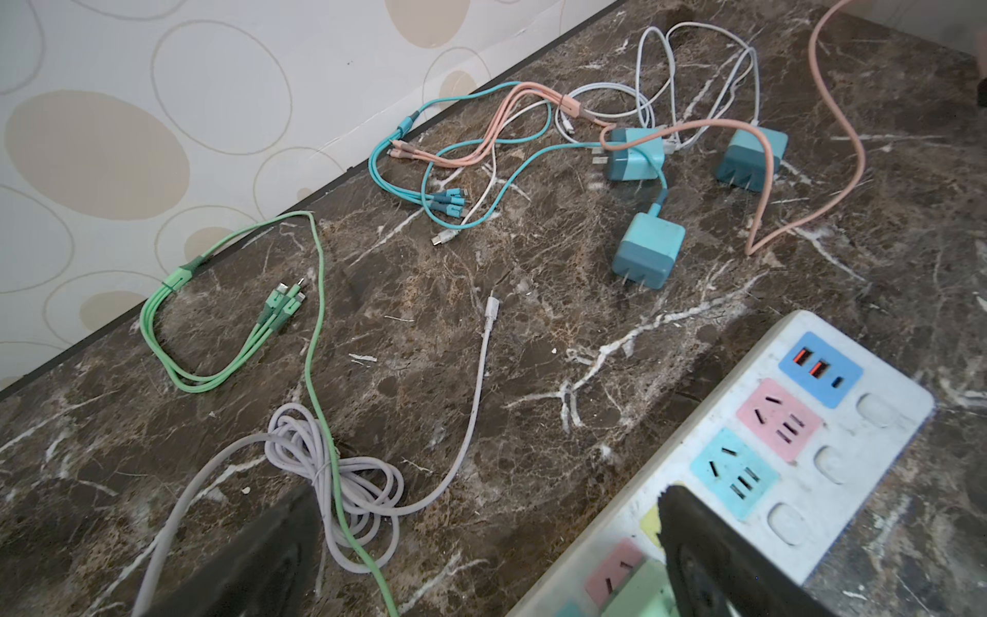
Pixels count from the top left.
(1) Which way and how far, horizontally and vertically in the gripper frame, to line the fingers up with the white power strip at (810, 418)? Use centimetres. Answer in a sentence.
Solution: It's 18.8 centimetres right and 5.4 centimetres down in the gripper's frame.
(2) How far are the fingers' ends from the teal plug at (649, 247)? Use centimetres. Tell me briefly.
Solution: 23.0 centimetres.
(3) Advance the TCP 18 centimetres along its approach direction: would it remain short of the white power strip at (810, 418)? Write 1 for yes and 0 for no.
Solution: 0
